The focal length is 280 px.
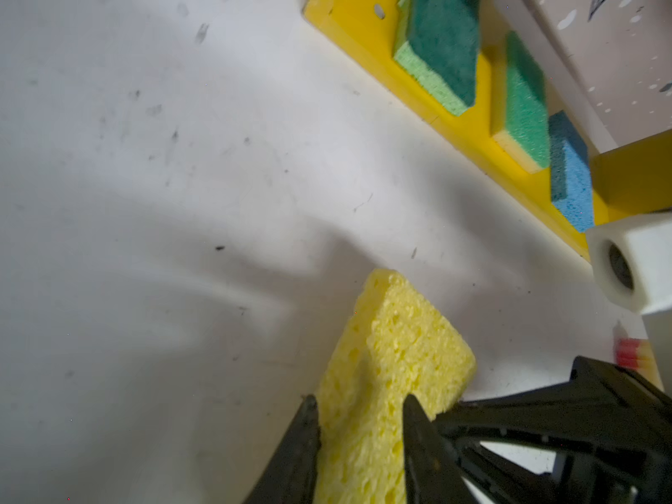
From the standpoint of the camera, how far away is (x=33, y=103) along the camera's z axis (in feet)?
0.336

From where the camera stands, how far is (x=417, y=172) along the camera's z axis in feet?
0.655

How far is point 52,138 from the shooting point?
0.340 ft

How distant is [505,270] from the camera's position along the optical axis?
0.243 m

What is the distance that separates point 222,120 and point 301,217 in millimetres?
54

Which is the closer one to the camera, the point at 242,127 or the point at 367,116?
the point at 242,127

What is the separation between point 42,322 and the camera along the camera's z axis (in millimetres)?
96

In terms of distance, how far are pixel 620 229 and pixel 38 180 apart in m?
0.202

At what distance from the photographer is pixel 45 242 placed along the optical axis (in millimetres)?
99

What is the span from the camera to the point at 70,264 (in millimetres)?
101

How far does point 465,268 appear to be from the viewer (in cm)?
21.2

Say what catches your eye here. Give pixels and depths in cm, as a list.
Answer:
- blue sponge (569, 171): 29.7 cm
- dark green sponge (441, 48): 18.6 cm

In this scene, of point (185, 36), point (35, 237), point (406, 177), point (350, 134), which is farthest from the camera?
point (406, 177)

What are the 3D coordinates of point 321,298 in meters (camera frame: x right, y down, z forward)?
(-0.007, 0.022, 0.146)

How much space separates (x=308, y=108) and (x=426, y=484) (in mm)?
161

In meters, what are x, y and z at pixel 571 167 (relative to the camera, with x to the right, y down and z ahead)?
(0.271, -0.091, 0.301)

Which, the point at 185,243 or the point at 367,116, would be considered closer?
the point at 185,243

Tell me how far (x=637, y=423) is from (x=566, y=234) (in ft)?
0.912
